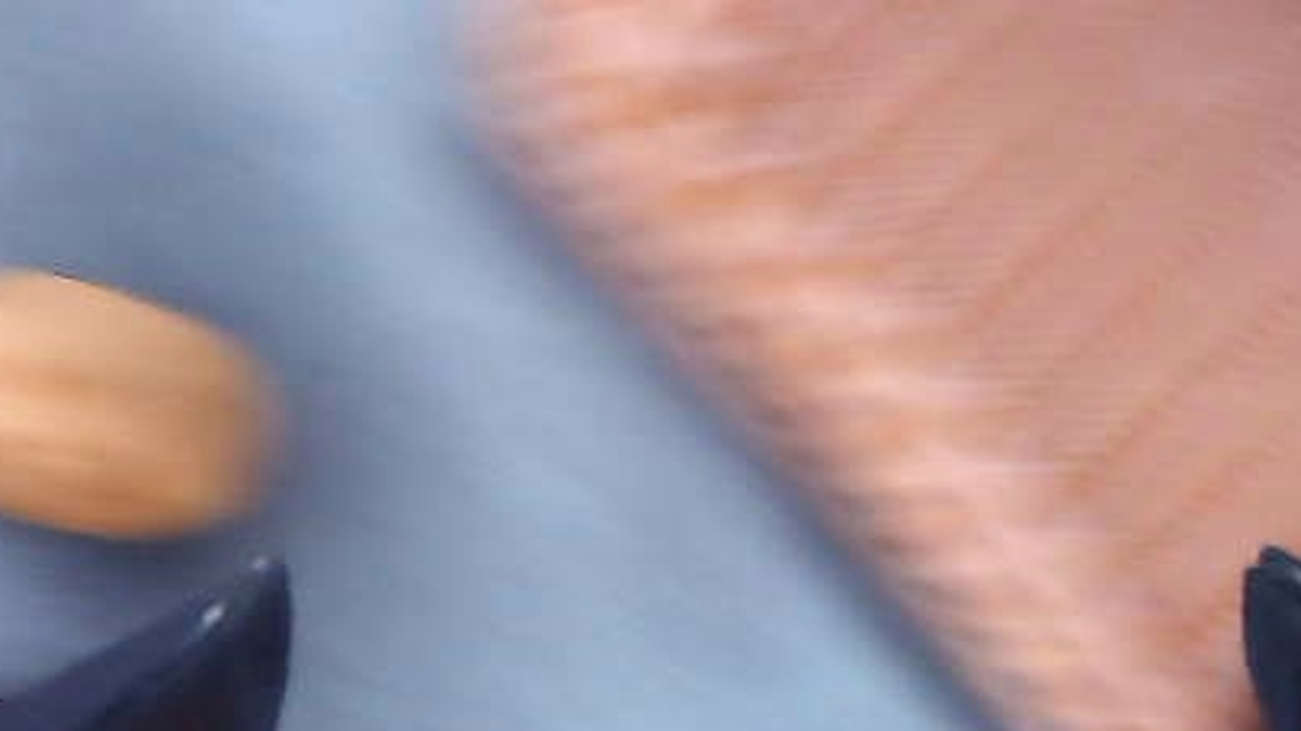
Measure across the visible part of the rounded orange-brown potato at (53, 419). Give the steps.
Physical size ~ 6.0 cm
Edge pixels: (26, 520), (92, 282)
Size in the image = sqrt((92 - 26)**2 + (520 - 282)**2) = 247 px
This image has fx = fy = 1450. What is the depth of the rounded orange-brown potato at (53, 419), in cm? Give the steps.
Distance from the camera = focal length * physical size / size in the image = 1450 * 6.0 / 247 = 35.2 cm
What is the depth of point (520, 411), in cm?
41.9
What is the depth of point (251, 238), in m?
0.431
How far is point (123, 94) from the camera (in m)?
0.448
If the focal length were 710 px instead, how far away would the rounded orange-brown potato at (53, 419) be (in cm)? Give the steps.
Distance from the camera = focal length * physical size / size in the image = 710 * 6.0 / 247 = 17.2 cm
